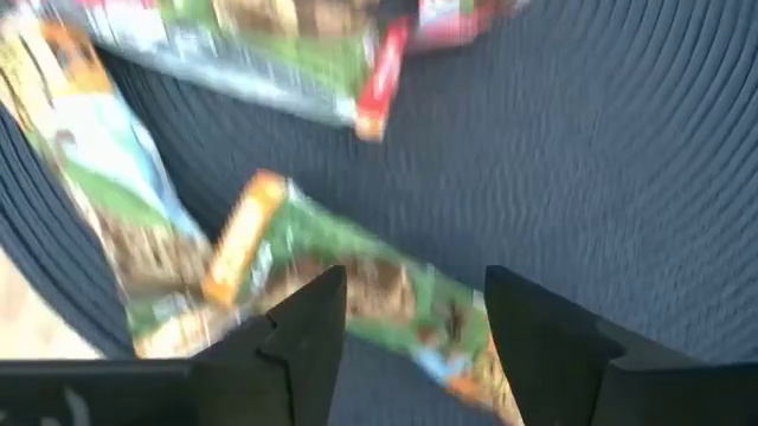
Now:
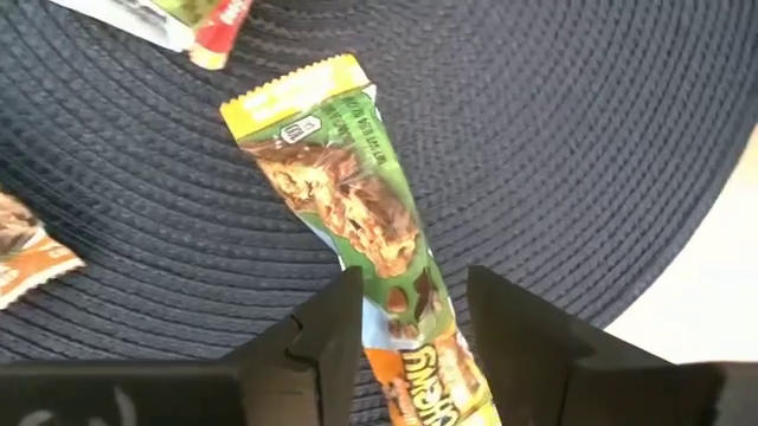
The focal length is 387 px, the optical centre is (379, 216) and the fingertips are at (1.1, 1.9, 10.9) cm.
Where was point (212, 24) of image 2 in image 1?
[369, 94]
